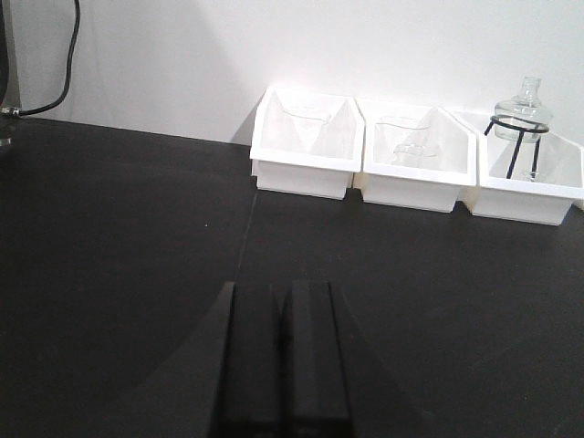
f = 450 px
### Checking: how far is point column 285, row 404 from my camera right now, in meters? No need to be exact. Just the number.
0.08

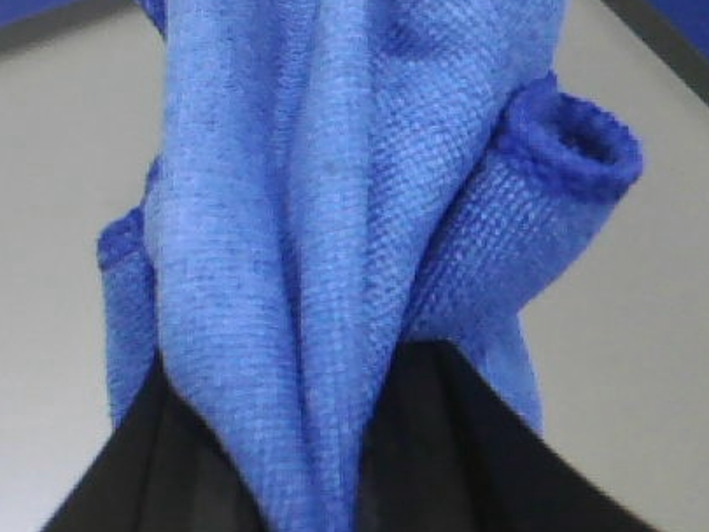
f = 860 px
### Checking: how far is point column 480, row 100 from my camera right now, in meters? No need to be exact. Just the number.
0.11

